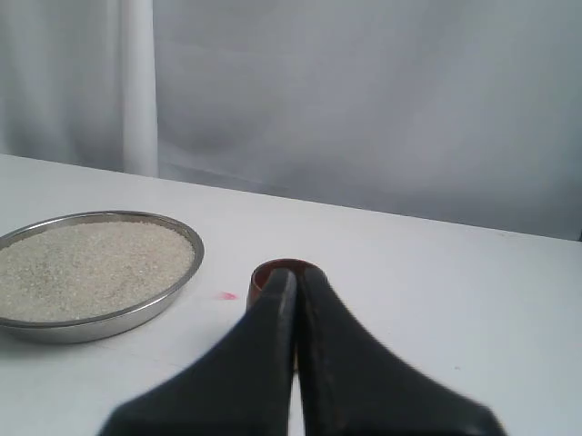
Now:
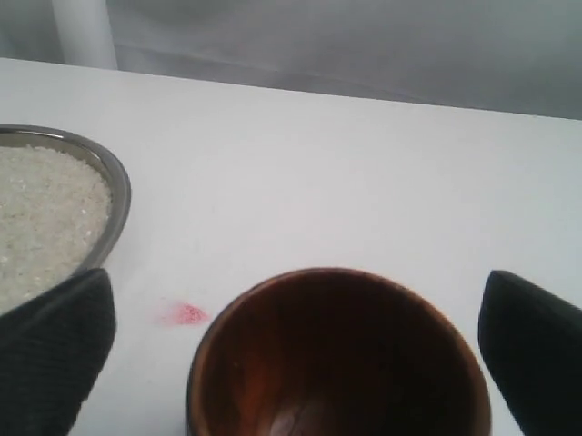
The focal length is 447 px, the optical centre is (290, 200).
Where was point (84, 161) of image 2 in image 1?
[173, 230]
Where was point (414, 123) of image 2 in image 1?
[343, 218]
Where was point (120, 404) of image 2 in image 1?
[205, 322]
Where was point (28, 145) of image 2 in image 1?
[141, 221]
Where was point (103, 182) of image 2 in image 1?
[186, 239]
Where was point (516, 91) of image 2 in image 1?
[410, 203]
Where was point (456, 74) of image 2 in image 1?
[376, 191]
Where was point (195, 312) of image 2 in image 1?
[232, 296]
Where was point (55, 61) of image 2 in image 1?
[115, 170]
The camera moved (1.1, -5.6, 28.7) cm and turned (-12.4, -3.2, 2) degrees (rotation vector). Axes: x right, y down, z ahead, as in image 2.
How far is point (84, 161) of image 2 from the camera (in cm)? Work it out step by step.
In image 1: (173, 230)
Lens distortion: small
Without the rotation = (173, 230) rotated by (12.4, 3.2, -2) degrees = (198, 137)
Shift in x = 198 - 84 = 114 px
Pixels from centre = 198 - 290 = -92 px
Depth = (focal length × move right - pixels from centre × move ahead) / shift = (447 × 1.1 - (-92) × 28.7) / 114 = (491.7 - (-2640.4)) / 114 = 3132.1 / 114 = 27.5 cm
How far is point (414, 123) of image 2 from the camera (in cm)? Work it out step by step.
In image 1: (343, 218)
Lens distortion: small
Without the rotation = (343, 218) rotated by (12.4, 3.2, -2) degrees = (369, 118)
Shift in x = 369 - 414 = -45 px
Pixels from centre = 369 - 290 = 79 px
Depth = (focal length × move right - pixels from centre × move ahead) / shift = (447 × 1.1 - 79 × 28.7) / (-45) = (491.7 - 2267.3) / (-45) = -1775.6 / (-45) = 39.5 cm
